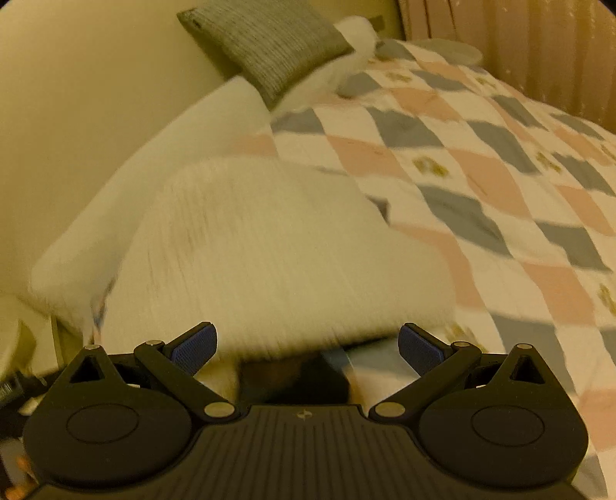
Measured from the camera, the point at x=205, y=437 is 2 inches away.
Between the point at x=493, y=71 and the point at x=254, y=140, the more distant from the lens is the point at x=493, y=71.
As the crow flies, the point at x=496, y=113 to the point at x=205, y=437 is 32 inches.
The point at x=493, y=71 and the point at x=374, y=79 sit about 40 inches from each other.
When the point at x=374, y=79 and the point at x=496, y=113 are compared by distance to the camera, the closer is the point at x=496, y=113.
